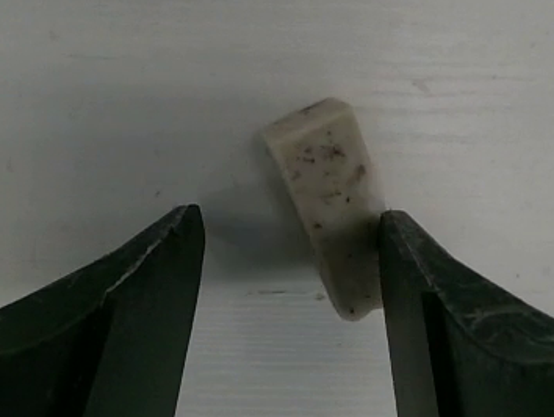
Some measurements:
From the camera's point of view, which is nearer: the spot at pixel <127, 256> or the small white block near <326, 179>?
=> The spot at pixel <127, 256>.
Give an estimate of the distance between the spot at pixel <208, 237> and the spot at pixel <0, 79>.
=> 61 mm.
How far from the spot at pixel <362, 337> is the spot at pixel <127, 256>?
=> 88 mm.
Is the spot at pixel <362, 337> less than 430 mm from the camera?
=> Yes.
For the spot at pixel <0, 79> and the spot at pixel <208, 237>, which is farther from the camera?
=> The spot at pixel <208, 237>.
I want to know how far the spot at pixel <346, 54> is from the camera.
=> 138 mm.
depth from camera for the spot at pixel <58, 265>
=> 161 mm.
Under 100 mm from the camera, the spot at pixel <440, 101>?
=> No.
